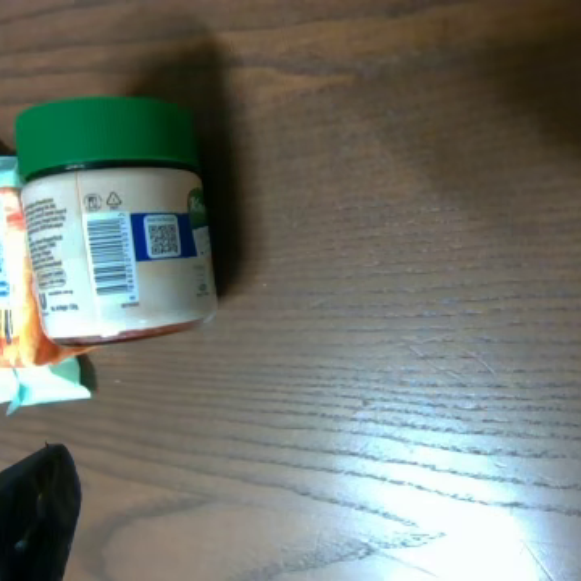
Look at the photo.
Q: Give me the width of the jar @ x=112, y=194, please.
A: Close to 0.063 metres.
